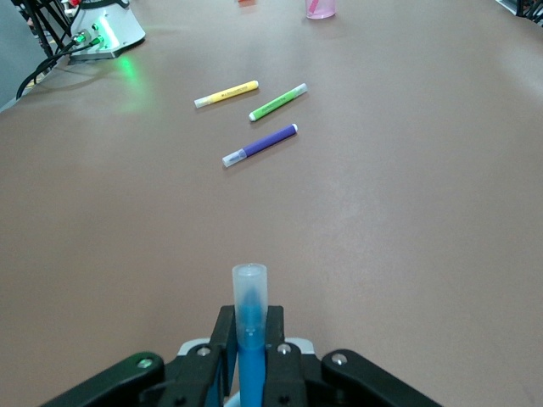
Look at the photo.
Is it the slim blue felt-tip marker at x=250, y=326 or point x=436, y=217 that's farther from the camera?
point x=436, y=217
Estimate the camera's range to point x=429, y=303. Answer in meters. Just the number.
0.31
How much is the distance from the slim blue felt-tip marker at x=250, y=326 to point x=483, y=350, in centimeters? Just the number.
24
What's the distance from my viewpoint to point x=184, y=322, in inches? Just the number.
13
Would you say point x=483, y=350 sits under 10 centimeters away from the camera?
No
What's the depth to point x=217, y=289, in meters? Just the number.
0.35
